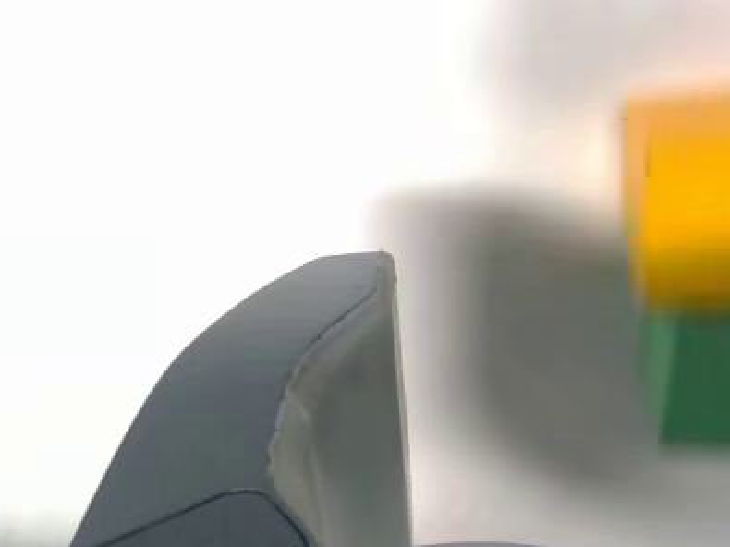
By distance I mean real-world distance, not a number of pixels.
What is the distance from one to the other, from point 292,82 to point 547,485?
0.153 metres

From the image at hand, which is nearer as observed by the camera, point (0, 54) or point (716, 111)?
point (716, 111)

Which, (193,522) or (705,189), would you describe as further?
(705,189)

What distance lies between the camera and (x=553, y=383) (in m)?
0.222

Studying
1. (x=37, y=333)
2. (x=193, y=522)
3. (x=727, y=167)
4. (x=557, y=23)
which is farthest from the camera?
(x=37, y=333)

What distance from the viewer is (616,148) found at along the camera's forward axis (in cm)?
18.9

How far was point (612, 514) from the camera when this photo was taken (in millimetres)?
239

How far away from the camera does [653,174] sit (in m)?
0.150

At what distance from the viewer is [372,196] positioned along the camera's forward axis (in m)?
0.208

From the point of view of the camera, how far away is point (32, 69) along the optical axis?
0.212m

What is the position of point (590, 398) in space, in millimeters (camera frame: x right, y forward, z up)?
(71, 222, -39)

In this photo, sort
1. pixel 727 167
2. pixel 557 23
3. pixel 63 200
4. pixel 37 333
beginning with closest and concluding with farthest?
pixel 727 167, pixel 557 23, pixel 63 200, pixel 37 333

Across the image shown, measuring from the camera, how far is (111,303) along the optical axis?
242 millimetres

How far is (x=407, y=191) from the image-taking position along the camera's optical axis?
0.674ft

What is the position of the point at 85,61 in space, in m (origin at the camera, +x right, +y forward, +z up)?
(-0.078, 0.208, 0.059)

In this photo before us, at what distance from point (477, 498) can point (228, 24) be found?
170 mm

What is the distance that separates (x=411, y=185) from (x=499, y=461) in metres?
0.100

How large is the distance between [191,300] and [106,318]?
33mm

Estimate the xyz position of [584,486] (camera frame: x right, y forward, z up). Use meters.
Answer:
(0.074, 0.236, -0.072)

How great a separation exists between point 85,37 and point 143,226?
5.5 cm

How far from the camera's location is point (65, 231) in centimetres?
23.3

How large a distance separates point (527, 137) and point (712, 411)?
8.3 centimetres

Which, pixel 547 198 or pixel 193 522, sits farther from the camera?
pixel 547 198
